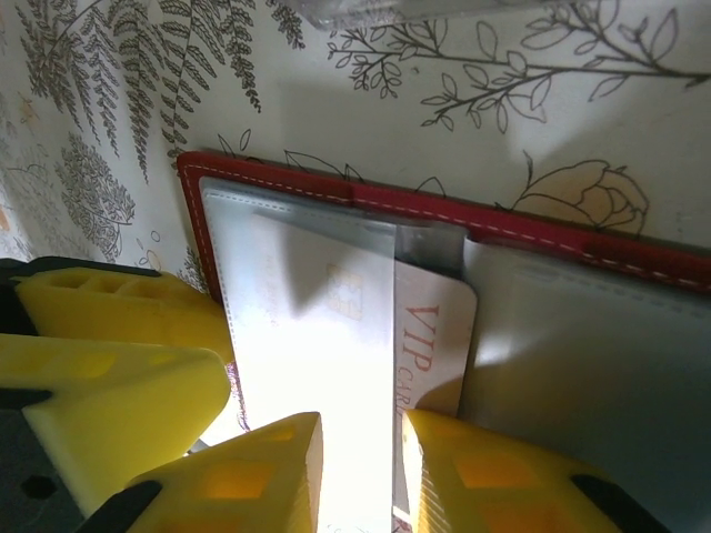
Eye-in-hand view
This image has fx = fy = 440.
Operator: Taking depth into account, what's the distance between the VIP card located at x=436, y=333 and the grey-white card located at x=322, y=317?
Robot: I get 3.0 cm.
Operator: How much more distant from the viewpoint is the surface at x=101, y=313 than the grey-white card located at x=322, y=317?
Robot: 2.5 cm farther.
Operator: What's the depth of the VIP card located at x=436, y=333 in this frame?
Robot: 8.2 cm or so.
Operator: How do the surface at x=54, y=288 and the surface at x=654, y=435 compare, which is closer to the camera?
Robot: The surface at x=654, y=435.
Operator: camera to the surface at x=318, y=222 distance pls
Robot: Its depth is about 9.0 cm.
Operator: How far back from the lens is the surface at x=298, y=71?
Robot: About 8.6 cm from the camera.
